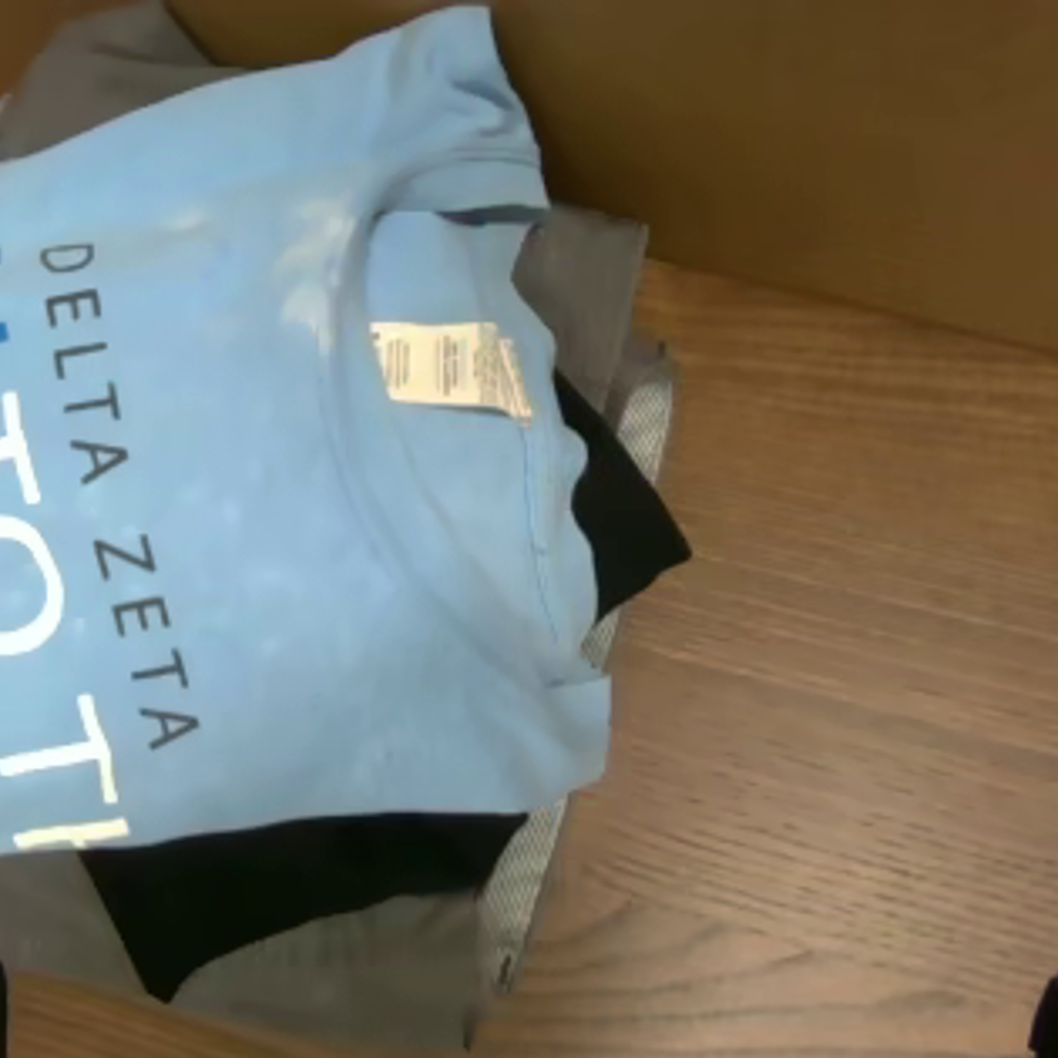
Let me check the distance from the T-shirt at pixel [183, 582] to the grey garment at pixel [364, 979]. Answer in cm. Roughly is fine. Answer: 13 cm
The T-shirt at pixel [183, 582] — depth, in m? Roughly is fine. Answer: 0.29 m
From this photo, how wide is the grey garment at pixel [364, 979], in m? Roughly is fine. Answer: 0.04 m
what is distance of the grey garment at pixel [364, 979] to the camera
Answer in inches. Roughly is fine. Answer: 13 in
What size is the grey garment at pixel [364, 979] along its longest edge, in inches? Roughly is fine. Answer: 4 in
